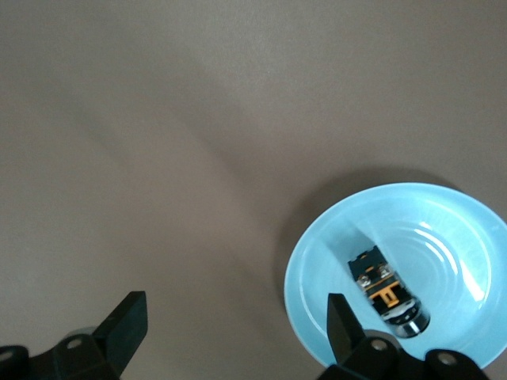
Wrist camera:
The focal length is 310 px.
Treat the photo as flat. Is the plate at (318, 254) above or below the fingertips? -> Above.
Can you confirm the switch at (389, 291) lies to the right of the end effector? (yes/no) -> Yes.
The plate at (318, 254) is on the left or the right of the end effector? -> Right.
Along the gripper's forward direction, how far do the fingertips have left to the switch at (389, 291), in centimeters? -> 6.5 centimetres.
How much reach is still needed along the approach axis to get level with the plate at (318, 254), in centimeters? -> 10.0 centimetres.
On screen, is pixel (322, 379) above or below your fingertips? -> Below.
